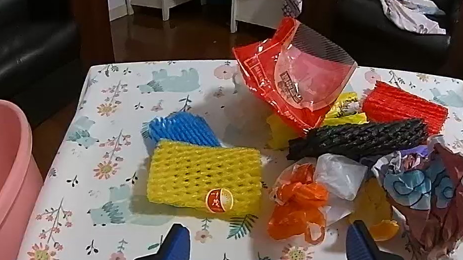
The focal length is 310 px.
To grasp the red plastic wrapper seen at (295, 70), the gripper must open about 8 cm.
